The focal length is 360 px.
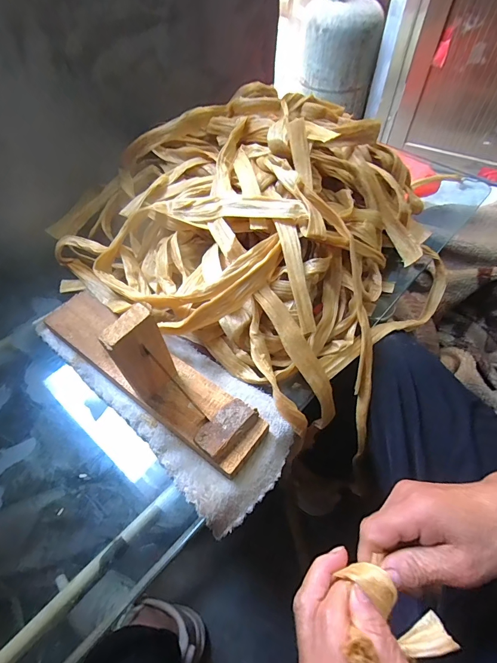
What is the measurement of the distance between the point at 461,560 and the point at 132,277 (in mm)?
400

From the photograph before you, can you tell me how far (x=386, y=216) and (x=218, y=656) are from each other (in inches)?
27.94

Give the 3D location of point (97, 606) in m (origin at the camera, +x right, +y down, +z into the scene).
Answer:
(-0.246, 0.446, 0.577)

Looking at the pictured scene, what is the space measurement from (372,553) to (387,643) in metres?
0.05

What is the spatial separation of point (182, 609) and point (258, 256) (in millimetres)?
608

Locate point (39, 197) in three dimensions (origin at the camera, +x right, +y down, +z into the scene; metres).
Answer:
(-0.315, -0.202, 0.535)

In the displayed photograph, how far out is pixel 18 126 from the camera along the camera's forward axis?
1.548ft

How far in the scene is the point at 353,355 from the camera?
40.0 centimetres

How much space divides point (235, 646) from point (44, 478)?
16.65 inches

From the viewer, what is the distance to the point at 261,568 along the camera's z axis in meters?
0.67

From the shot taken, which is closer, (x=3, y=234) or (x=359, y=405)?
(x=359, y=405)

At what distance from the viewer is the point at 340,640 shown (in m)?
0.22

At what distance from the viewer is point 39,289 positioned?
18.41 inches

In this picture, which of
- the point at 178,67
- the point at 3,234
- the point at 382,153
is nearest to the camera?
the point at 382,153

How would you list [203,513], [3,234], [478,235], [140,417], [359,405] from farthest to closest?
1. [478,235]
2. [3,234]
3. [359,405]
4. [140,417]
5. [203,513]

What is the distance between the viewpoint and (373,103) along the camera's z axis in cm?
150.7

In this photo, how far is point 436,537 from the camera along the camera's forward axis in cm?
24.2

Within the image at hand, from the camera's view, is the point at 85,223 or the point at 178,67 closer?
the point at 85,223

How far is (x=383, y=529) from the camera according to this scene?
253 mm

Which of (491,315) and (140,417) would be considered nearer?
(140,417)

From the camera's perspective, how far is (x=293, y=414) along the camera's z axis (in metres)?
0.35

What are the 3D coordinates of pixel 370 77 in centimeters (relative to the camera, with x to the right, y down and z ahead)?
(48.4, -101.2, 141.7)
